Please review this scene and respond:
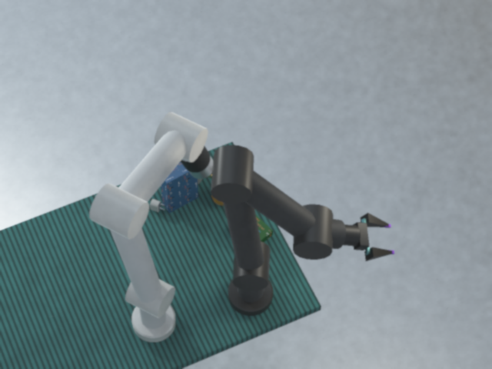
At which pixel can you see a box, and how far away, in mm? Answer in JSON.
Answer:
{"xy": [178, 188], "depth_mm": 3326}

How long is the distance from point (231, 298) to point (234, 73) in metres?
1.603

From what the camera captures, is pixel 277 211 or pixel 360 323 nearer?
pixel 277 211

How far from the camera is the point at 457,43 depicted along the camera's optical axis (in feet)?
15.561

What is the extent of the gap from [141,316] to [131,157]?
4.568 feet

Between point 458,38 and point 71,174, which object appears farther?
point 458,38

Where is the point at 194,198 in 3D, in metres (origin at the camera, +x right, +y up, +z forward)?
(-0.148, -0.041, 3.424)

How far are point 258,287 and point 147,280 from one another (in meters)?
0.342

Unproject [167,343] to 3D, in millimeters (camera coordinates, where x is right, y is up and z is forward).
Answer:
(-210, -424, 3205)

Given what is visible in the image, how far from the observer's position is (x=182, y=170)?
3287mm

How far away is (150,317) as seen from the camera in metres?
3.121

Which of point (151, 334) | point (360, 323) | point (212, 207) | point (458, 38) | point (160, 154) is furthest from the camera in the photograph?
point (458, 38)

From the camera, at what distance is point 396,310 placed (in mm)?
4150

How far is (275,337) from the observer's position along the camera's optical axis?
161.17 inches

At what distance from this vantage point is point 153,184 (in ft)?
8.713

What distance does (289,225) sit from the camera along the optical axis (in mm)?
2792

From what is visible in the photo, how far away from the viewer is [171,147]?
275.4cm

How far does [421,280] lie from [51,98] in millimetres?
1562
